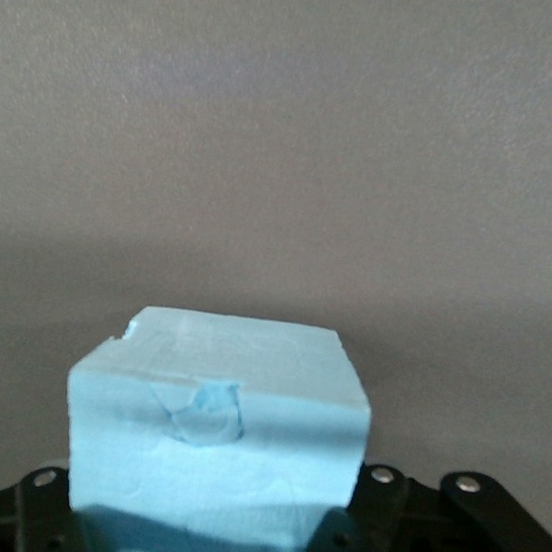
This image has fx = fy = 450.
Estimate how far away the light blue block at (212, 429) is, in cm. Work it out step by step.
Actual size ≈ 6.1 cm
Endpoints: (70, 429), (367, 429)
Size in pixels = 367 - 70 = 297 px
Distance from the camera = focal length * actual size / size in pixels = 450 * 6.1 / 297 = 9.2 cm
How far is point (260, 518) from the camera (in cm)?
9.4
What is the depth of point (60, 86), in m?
0.132
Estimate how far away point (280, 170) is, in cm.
13.4
